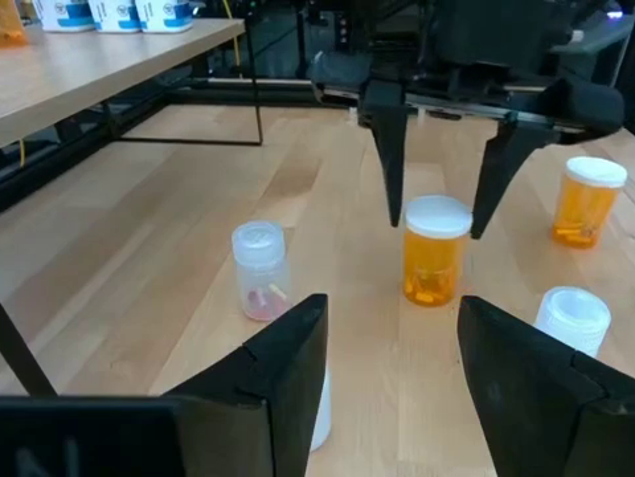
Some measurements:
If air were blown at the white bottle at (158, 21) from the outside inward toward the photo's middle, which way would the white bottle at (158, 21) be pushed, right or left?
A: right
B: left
A
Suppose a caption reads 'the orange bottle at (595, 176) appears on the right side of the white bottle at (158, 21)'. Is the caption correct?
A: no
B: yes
B
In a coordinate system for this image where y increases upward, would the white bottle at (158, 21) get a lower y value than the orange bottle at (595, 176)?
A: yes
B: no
B
